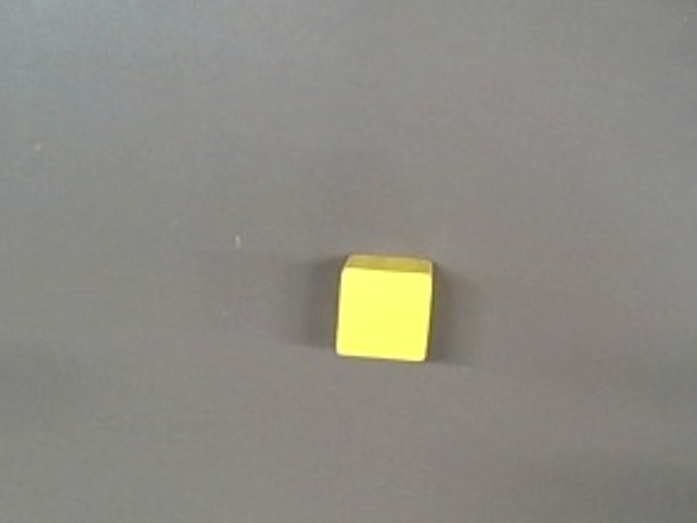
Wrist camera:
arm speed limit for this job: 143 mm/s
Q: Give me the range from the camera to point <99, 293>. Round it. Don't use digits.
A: fifty-nine centimetres
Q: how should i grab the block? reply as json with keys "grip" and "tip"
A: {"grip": "pinch two opposite sides", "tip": "line the jaws up with the flat faces and lift straight up"}
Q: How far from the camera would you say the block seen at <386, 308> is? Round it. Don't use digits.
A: fifty-one centimetres
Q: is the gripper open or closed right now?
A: can't tell, gripper isn't in view
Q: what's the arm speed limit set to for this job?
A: the arm speed limit is 143 mm/s.
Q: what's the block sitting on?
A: a plain grey surface
